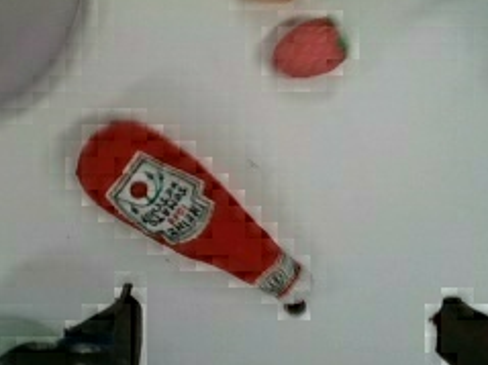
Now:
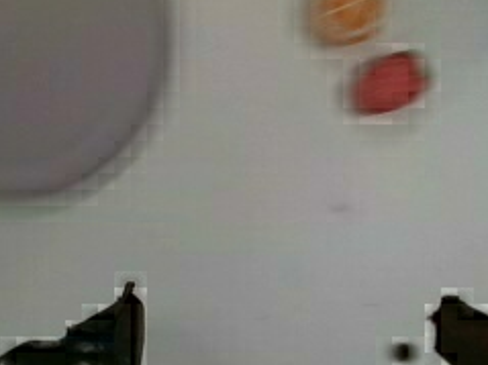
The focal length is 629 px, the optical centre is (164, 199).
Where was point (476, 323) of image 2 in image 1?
on the gripper
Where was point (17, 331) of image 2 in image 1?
hidden
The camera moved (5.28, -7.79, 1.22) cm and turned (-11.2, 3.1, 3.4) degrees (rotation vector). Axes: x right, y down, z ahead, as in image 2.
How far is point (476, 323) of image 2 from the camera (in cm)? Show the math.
Same point in image 1: it moves with the camera, so can't triangulate
Depth by eye ≈ 15.0 cm
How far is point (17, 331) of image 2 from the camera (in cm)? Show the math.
Same point in image 1: hidden, so can't triangulate
Depth by eye ≈ 50.1 cm
